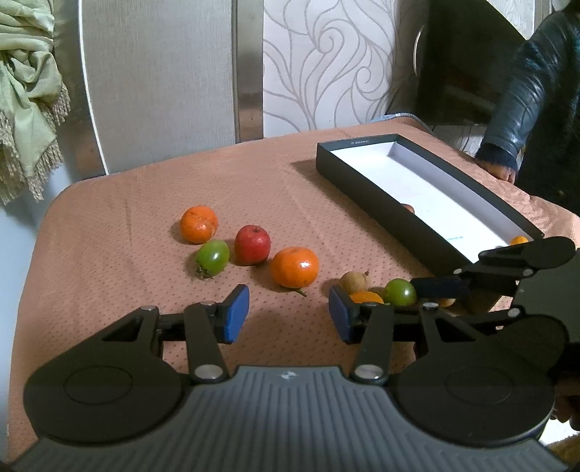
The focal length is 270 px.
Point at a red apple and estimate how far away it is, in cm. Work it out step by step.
Position in the image: (252, 243)
Edge pixels: (252, 224), (252, 264)
Size in the image = 264 - 224 = 40 px
Physical size ≈ 3.5 cm
Distance = focal length · physical size / size in the image = 270 · 3.5 / 40 = 23.6 cm
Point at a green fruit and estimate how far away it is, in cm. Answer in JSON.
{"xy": [399, 292], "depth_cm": 19.8}
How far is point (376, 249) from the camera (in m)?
0.27
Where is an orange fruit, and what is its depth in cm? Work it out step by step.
Position in the image: (198, 225)
Edge pixels: (179, 224), (218, 224)
Size in the image = 218 - 179 = 39 px
Physical size ≈ 3.9 cm
Distance = focal length · physical size / size in the image = 270 · 3.9 / 39 = 27.0 cm
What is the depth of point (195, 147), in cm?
50.5
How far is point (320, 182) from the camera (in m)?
0.37
